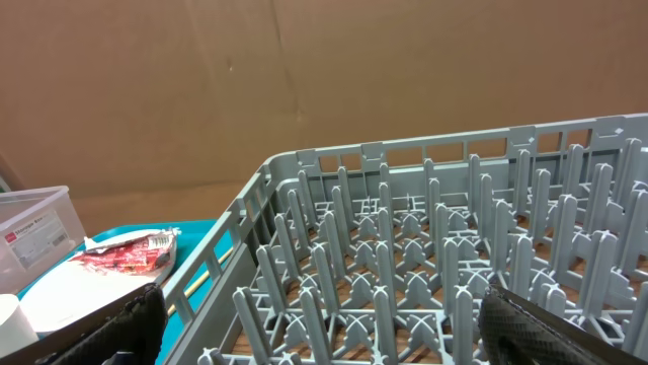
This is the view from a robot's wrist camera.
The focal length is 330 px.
1. Is the point at [134, 224] less than 30 centimeters out from the lens?
no
2. Find how much deeper the point at [505, 247] is than the point at [117, 350] in this image. Use cm.
23.0 centimeters
3. What is the Euclidean distance between the point at [134, 224] and the point at [577, 274] in cm?
65.3 centimeters
